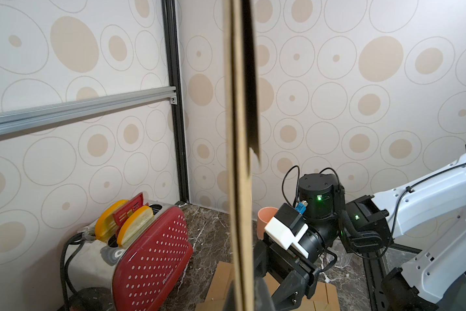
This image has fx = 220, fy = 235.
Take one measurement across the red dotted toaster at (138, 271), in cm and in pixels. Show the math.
Actual size ≈ 21.5 cm
Edges: (93, 240), (169, 292)
Apparent size = √((169 - 93)² + (292 - 240)²) = 92 px
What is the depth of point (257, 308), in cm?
7.2
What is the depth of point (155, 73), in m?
0.74
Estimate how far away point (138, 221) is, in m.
0.48
